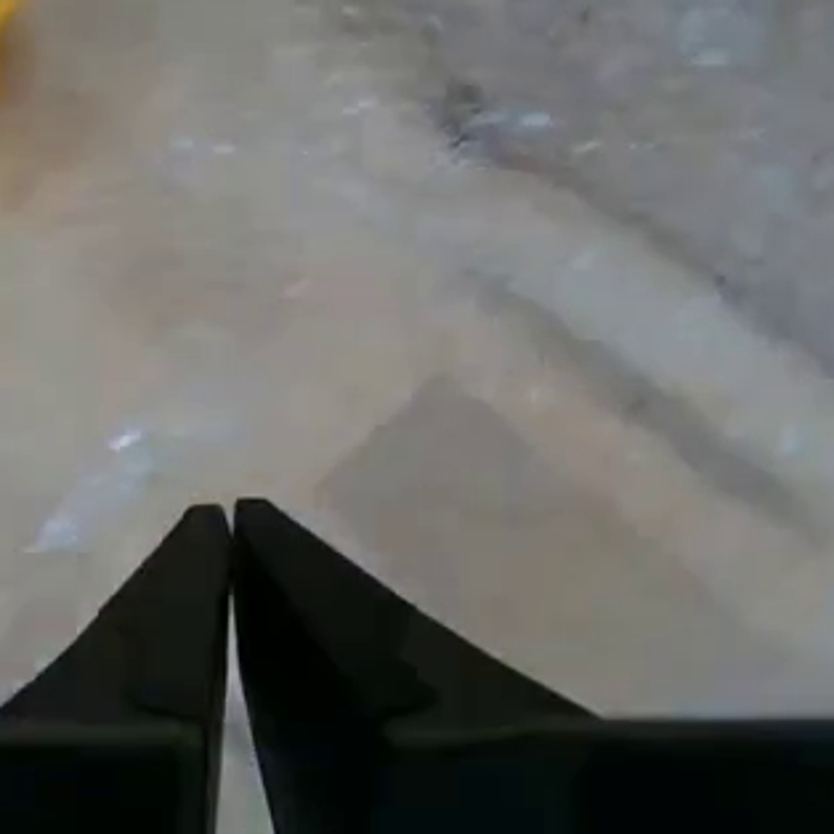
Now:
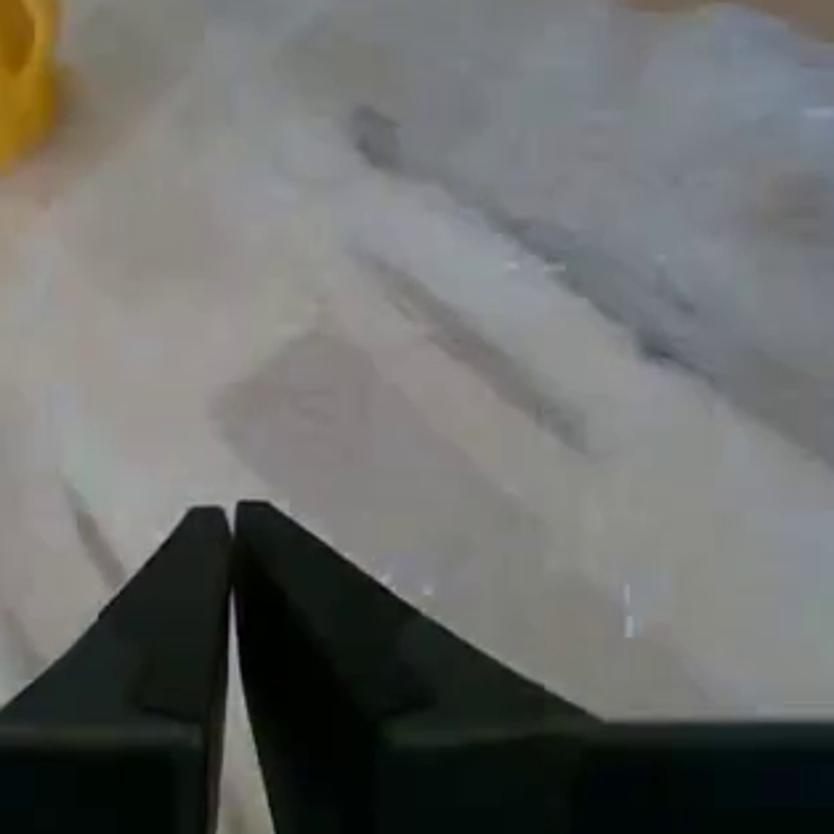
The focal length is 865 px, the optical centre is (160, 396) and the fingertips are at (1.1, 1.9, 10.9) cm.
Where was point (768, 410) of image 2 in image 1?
out of view
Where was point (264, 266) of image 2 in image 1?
[344, 298]
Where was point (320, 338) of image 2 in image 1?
[441, 399]
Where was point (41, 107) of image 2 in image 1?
out of view
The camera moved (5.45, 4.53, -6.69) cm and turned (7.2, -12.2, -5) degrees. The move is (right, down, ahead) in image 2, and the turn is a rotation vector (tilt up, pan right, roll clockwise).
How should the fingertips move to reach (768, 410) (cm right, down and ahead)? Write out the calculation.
Same point in image 1: out of view, so can't triangulate
Depth by eye ≈ 17.8 cm
Right of the camera ≈ 12.7 cm
Down from the camera ≈ 0.3 cm
From the fingertips = (right, down, depth) - fingertips = (12.7, 0.3, 17.8) - (1.1, 1.9, 10.9) = (11.6, -1.6, 6.9) cm
Between the fingers? no
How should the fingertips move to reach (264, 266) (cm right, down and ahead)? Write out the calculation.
Same point in image 1: (344, 298)
Lens distortion: small
With the camera's turn undone = (344, 298) rotated by (-7.2, 12.2, 5) degrees = (551, 430)
Disparity in x = 551 - 264 = 287 px
Pixels from centre = 551 - 160 = 391 px
Depth = (focal length · move right - pixels from centre · move ahead) / disparity = (865 · 5.45 - 391 · (-6.69)) / 287 = (4714.25 - (-2615.79)) / 287 = 7330.04 / 287 = 25.5 cm
Right of the camera = (x - centre x) · depth / focal length = (264 - 160) · 25.5 / 865 = 3.1 cm
Down from the camera = (y - centre y) · depth / focal length = (266 - 396) · 25.5 / 865 = -3.8 cm
From the fingertips = (right, down, depth) - fingertips = (3.1, -3.8, 25.5) - (1.1, 1.9, 10.9) = (2.0, -5.7, 14.6) cm
Between the fingers? no
